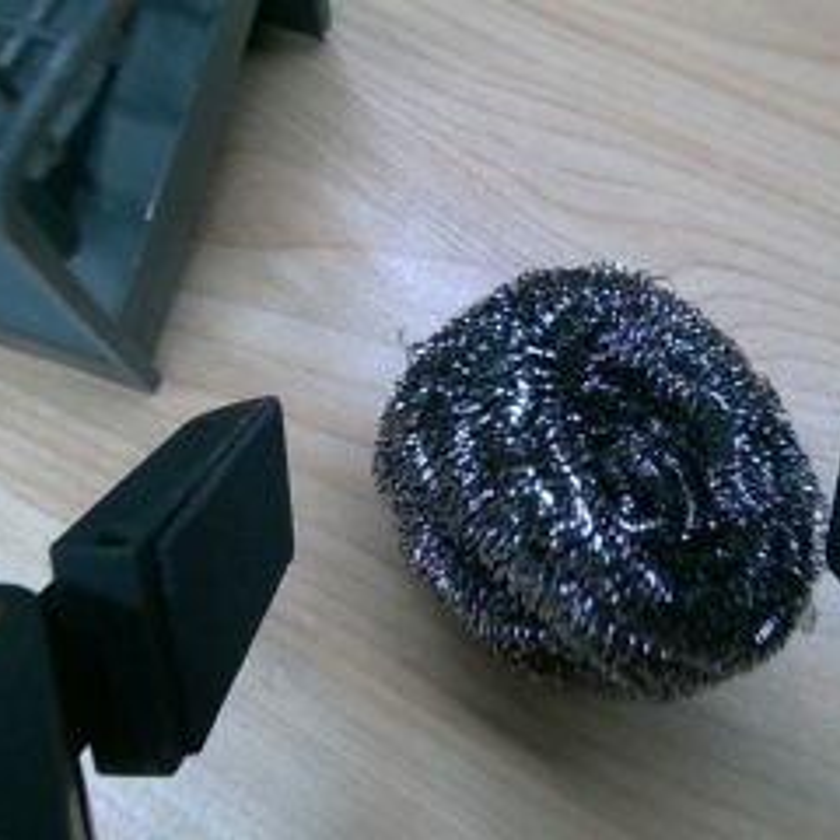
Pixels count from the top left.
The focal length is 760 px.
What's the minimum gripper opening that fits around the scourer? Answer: 7 cm
